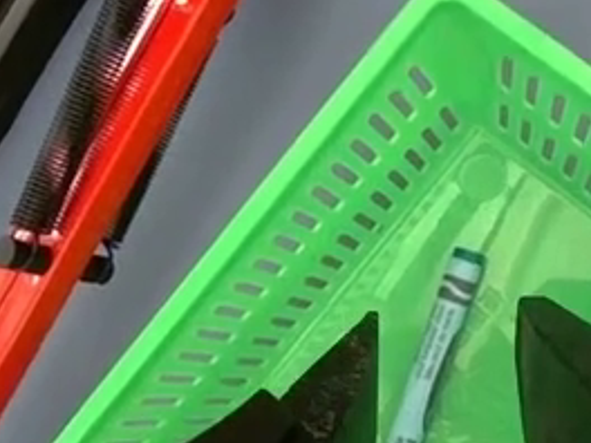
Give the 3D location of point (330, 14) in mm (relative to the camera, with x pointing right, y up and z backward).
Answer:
(11, 64, -224)

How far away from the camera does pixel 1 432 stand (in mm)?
247

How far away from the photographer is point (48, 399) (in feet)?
0.793

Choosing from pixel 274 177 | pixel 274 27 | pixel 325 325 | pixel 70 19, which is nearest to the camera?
pixel 274 177

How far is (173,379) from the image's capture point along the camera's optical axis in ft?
0.592

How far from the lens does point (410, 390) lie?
0.623 feet

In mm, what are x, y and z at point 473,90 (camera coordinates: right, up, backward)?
(45, 33, -178)

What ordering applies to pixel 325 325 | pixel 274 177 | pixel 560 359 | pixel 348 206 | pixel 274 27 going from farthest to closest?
pixel 274 27
pixel 325 325
pixel 348 206
pixel 274 177
pixel 560 359

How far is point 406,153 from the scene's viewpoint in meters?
0.186

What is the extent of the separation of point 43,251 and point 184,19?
6.7 centimetres

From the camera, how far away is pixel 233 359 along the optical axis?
0.194 m

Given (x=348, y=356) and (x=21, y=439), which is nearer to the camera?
(x=348, y=356)

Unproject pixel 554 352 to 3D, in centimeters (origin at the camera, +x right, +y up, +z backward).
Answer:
(3.1, -1.6, -8.5)

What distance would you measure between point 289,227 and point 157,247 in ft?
0.250

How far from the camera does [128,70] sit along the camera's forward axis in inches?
7.27

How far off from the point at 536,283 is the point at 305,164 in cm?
7.4

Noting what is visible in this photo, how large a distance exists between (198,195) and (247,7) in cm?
6.2

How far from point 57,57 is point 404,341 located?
0.501 feet

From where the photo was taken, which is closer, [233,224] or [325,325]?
[233,224]

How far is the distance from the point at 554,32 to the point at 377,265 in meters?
0.083

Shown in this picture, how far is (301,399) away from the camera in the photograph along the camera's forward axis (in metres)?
0.075

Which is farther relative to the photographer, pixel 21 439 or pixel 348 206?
pixel 21 439

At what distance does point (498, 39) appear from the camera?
14.9 centimetres
